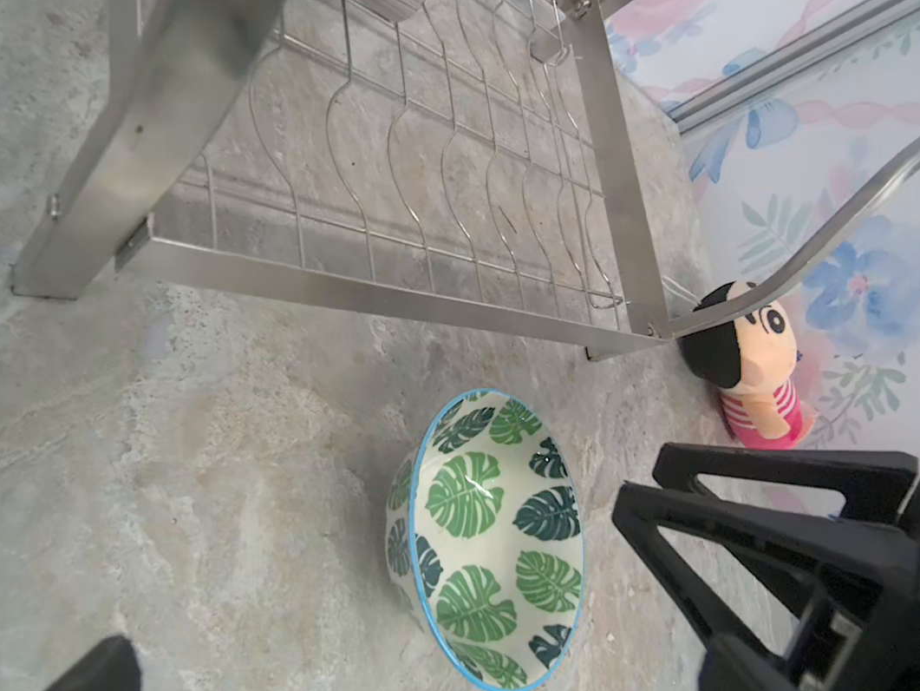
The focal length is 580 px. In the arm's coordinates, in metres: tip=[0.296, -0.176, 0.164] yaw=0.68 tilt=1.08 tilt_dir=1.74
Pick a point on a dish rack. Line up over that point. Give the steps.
Dish rack: pixel (373, 164)
Going straight down, the gripper lands at: (112, 636)
Gap right in the picture ~ 0.097 m
Gap up in the picture ~ 0.233 m
Picture right, in the arm's axes = (cos(yaw), sin(yaw)) = (cos(0.68), sin(0.68)) = (0.778, 0.629)
Picture up, in the arm's axes = (-sin(yaw), cos(yaw)) = (-0.629, 0.778)
Move = gap right * picture right + gap up * picture up = 0.097 * (0.778, 0.629) + 0.233 * (-0.629, 0.778) = (-0.071, 0.242) m
Target = tip + move = (0.296, -0.176) + (-0.071, 0.242) = (0.225, 0.066) m
Distance to move = sqrt((-0.071)**2 + 0.242**2) = 0.252 m
Lined up before the move (within 0.02 m)? 0.252 >= 0.02, so no
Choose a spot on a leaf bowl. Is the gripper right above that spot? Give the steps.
Leaf bowl: pixel (482, 529)
Going straight down, the gripper lands at: (112, 636)
Gap right in the picture ~ 0.177 m
Gap up in the picture ~ 0.043 m
Picture right, in the arm's axes = (cos(yaw), sin(yaw)) = (cos(0.68), sin(0.68)) = (0.778, 0.629)
Picture up, in the arm's axes = (-sin(yaw), cos(yaw)) = (-0.629, 0.778)
Move = gap right * picture right + gap up * picture up = 0.177 * (0.778, 0.629) + 0.043 * (-0.629, 0.778) = (0.111, 0.145) m
Target = tip + move = (0.296, -0.176) + (0.111, 0.145) = (0.407, -0.031) m
Distance to move = sqrt(0.111**2 + 0.145**2) = 0.183 m
Lined up (within 0.02 m)? 0.183 >= 0.02, so no
